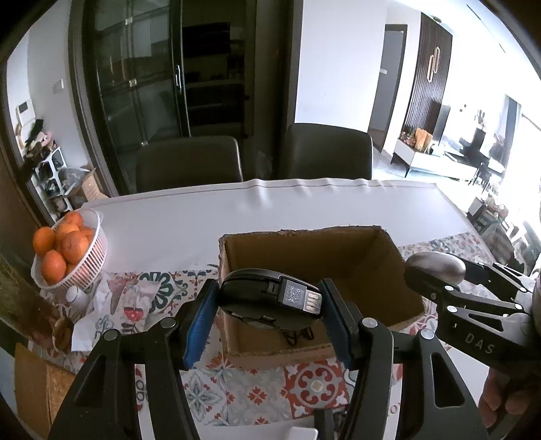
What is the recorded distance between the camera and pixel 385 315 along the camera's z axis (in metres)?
0.26

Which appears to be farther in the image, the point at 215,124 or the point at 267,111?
the point at 215,124

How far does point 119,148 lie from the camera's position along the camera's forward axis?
1234mm

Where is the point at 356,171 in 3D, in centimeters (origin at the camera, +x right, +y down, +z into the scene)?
(36.4, -24.2, 77.5)

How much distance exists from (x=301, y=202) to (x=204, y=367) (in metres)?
0.44

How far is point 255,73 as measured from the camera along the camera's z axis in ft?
3.76

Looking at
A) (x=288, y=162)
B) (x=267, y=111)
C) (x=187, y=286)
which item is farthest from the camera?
(x=267, y=111)

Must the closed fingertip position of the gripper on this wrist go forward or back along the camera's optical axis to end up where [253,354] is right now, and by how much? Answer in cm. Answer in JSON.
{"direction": "forward", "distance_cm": 2.8}

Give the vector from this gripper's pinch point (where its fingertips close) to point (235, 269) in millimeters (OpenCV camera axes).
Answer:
(-47, 21, 158)

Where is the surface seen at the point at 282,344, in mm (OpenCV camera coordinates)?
(22, 178, 289)

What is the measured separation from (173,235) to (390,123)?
10.007 ft

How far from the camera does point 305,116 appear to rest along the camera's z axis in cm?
123.0

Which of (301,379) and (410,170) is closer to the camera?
(301,379)

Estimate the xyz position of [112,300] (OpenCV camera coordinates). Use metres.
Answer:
(-0.256, 0.115, 0.256)

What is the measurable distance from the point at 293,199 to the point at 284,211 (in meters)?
0.05

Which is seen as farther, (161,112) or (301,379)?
(161,112)

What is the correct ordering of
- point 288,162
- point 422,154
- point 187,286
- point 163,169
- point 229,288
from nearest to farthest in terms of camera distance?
point 229,288 < point 187,286 < point 163,169 < point 288,162 < point 422,154

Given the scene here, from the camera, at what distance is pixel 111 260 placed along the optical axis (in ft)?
1.27

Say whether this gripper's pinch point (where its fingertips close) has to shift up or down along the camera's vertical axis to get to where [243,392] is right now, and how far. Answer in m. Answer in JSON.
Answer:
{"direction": "down", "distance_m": 0.207}

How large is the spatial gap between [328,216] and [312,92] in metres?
1.04

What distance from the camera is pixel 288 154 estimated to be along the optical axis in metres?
0.75

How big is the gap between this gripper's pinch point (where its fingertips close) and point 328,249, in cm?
17.9

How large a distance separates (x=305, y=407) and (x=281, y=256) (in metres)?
0.24

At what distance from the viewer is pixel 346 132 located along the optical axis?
0.72m

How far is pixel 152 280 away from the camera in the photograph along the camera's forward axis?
0.36 metres

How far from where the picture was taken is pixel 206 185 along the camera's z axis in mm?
586

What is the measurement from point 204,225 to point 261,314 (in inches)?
15.94
